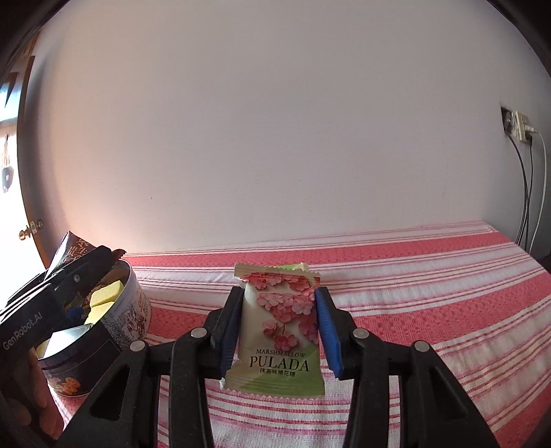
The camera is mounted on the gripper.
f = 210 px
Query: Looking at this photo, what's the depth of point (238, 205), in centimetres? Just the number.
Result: 41.9
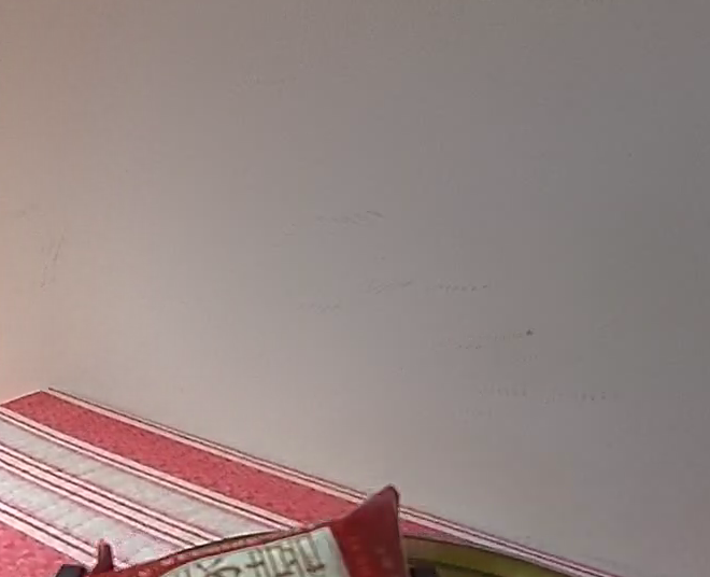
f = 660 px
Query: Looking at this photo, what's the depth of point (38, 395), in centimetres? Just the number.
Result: 49.6
